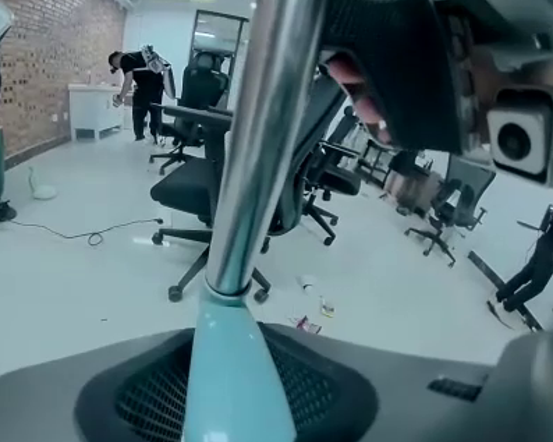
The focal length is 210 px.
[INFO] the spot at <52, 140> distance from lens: 155.0cm.
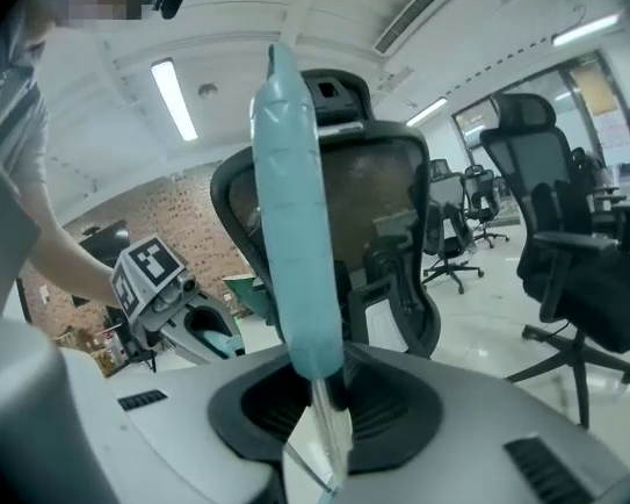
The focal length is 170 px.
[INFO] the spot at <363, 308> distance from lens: 35.5cm.
